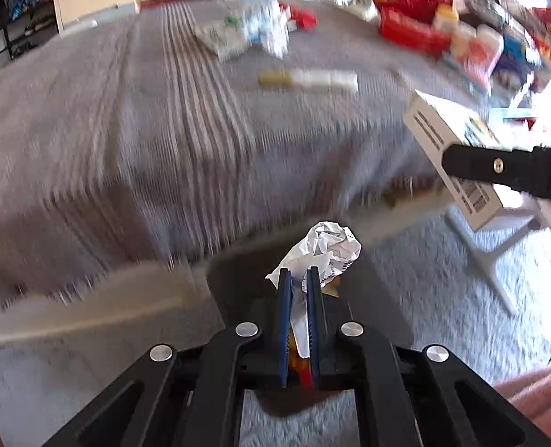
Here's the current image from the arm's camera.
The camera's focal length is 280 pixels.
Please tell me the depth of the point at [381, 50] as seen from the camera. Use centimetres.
34.9 cm

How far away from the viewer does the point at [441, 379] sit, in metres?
0.051 m

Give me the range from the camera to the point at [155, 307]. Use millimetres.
455 mm

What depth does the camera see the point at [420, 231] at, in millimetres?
643 mm

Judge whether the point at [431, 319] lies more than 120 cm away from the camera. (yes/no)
no

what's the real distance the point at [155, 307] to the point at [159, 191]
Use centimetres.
34.3 cm

